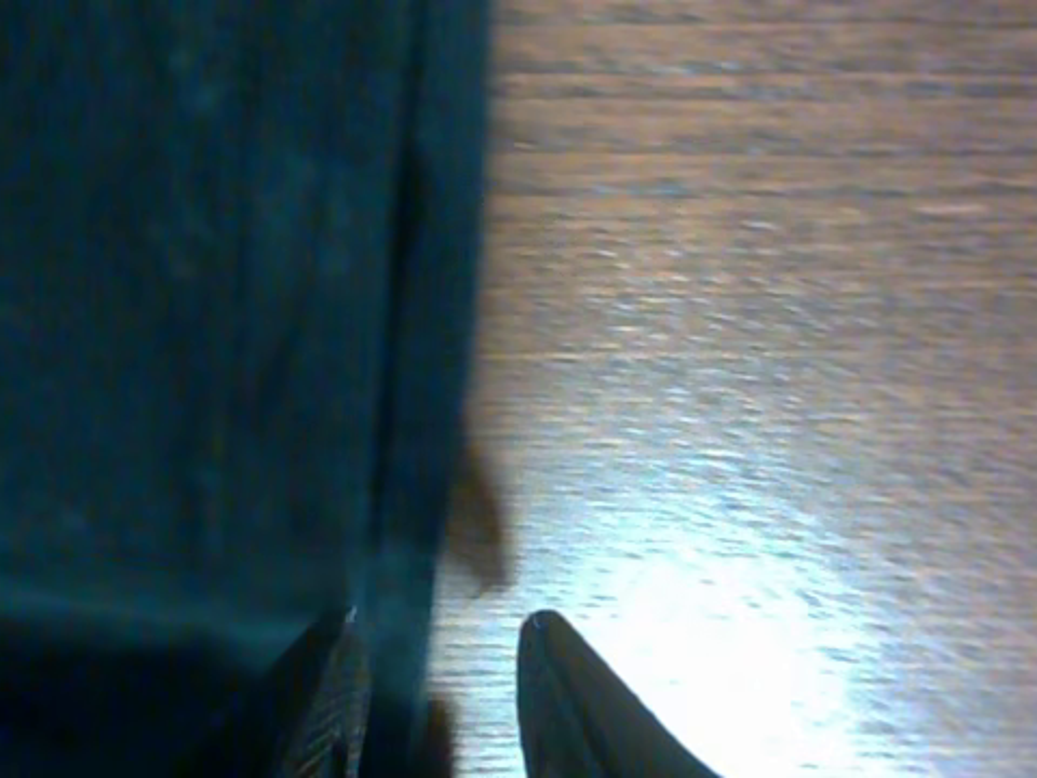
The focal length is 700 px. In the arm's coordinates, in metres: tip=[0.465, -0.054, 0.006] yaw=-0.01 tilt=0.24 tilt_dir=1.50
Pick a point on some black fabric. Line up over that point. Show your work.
Black fabric: pixel (115, 215)
Where the gripper would land: (436, 600)
Offset right in the image ≈ -0.045 m
Offset up in the image ≈ 0.057 m
Image right, in the arm's axes = (cos(yaw), sin(yaw)) = (cos(-0.01), sin(-0.01)) = (1.000, -0.010)
Image up, in the arm's axes = (-sin(yaw), cos(yaw)) = (0.010, 1.000)
Move = offset right · image right + offset up · image up = -0.045 · (1.000, -0.010) + 0.057 · (0.010, 1.000) = (-0.044, 0.057) m
Target = tip + move = (0.465, -0.054) + (-0.044, 0.057) = (0.421, 0.003) m
Length of the move = √((-0.044)² + 0.057²) = 0.072 m
Lined up already (within 0.02 m)? 0.072 ≥ 0.02, so no
